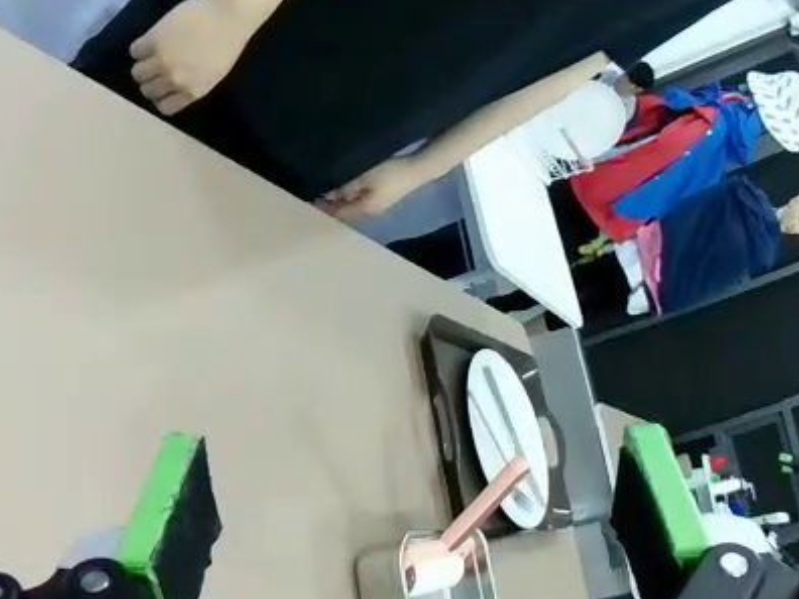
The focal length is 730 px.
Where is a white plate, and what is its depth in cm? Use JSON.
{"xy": [507, 434], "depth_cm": 99.3}
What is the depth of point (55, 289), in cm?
44.0
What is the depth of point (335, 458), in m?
0.646
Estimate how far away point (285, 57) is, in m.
0.689
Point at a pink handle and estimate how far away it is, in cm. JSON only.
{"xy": [489, 495], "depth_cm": 64.6}
